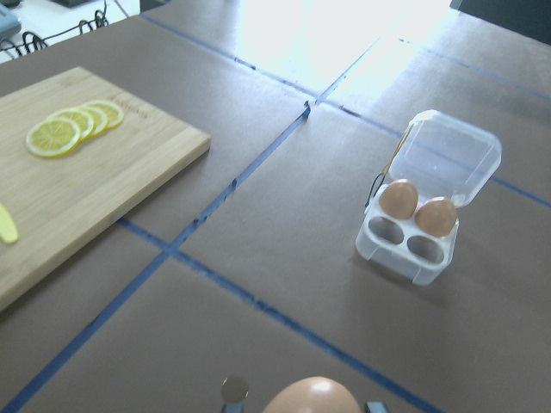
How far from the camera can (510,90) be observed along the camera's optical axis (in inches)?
32.65

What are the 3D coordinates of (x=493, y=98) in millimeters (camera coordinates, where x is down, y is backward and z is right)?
(-217, -786, 428)

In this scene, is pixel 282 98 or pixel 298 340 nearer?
pixel 298 340

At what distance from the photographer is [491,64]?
0.910 meters

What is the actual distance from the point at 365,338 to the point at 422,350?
5.6 centimetres

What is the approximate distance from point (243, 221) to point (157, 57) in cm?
38.0

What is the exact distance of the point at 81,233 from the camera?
1.302 ft

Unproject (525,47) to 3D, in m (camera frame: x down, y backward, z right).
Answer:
(-0.422, -1.041, 0.653)

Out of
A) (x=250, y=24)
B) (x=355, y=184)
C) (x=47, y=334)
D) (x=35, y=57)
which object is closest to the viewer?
(x=47, y=334)

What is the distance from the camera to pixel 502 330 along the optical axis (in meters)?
0.418

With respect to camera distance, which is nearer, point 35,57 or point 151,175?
point 151,175

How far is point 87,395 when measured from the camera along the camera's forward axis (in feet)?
1.045

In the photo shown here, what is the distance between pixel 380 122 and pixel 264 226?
0.308m

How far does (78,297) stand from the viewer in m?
0.374

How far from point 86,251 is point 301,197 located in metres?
0.256

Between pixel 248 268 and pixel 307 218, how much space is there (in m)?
0.104

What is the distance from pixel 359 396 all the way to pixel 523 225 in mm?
350

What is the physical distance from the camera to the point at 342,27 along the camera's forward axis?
0.909 metres

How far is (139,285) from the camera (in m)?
0.398

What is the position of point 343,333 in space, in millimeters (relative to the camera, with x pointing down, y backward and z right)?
(122, -391, 65)

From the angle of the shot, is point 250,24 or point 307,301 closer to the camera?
point 307,301

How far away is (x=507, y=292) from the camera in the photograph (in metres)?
0.454

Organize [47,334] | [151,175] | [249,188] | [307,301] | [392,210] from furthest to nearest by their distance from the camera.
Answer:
[249,188] → [151,175] → [392,210] → [307,301] → [47,334]
